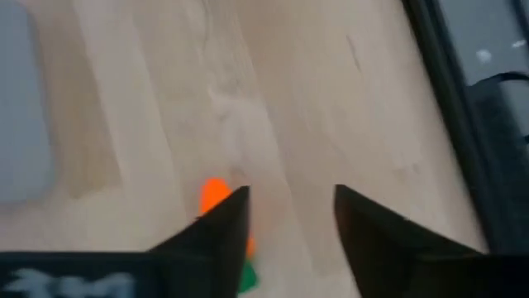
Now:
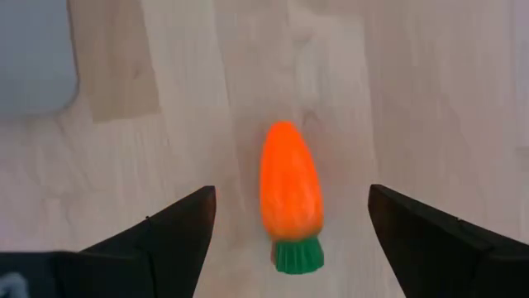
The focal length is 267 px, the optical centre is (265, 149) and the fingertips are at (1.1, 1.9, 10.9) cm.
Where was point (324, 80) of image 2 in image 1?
[242, 143]
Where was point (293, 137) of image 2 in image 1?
[225, 187]
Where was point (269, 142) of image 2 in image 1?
[206, 194]
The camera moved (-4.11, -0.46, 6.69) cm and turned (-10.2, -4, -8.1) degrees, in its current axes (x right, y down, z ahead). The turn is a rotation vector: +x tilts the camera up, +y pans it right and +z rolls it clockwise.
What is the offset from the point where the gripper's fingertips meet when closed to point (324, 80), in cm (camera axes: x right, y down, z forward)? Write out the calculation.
Same point in image 1: (242, 143)
Lens distortion: small
Without the rotation = (242, 143) rotated by (10.2, 4, 8.1) degrees = (265, 93)
Shift in x = 265 - 324 = -59 px
Pixels from centre = 265 - 265 = 0 px
Depth = (focal length * move right - pixels from centre * move ahead) / shift = (267 * (-4.11) - 0 * 6.69) / (-59) = (-1097.37 - 0) / (-59) = -1097.37 / (-59) = 18.6 cm
Right of the camera = (x - centre x) * depth / focal length = (324 - 265) * 18.6 / 267 = 4.1 cm
Down from the camera = (y - centre y) * depth / focal length = (80 - 149) * 18.6 / 267 = -4.8 cm
Offset = (right, down, depth) - fingertips = (4.1, -4.8, 18.6) - (1.1, 1.9, 10.9) = (3.0, -6.7, 7.7) cm
Between the fingers? no
